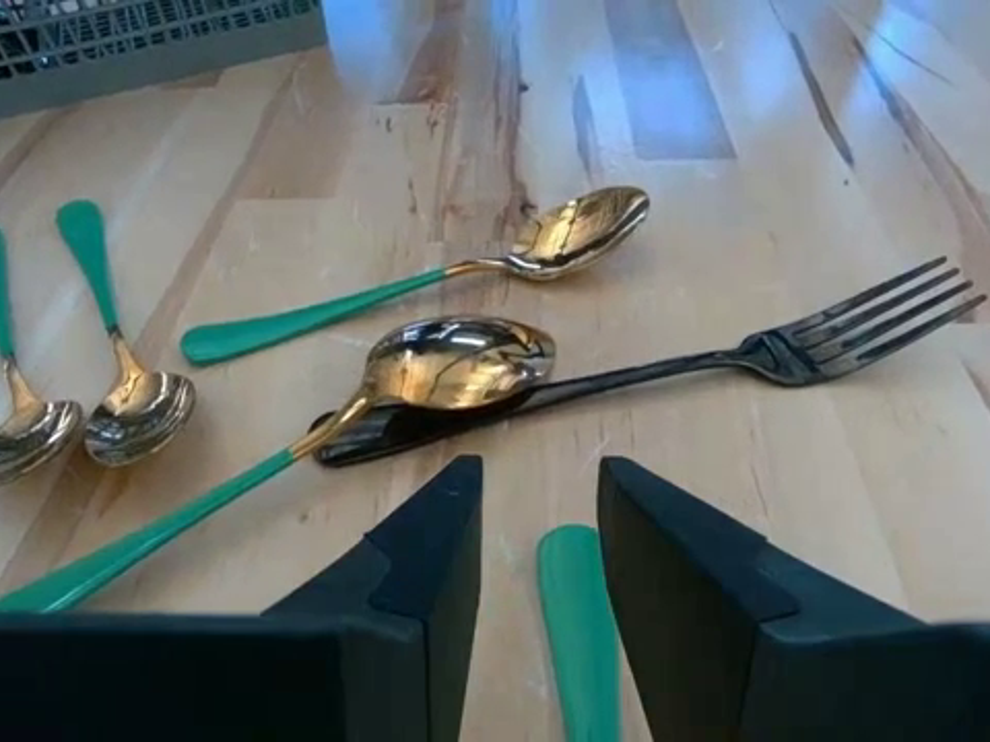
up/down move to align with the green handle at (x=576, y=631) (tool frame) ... down by 56 millimeters
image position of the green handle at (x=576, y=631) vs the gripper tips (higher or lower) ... lower
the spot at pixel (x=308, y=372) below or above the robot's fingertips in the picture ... above
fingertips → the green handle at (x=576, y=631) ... 67 millimeters
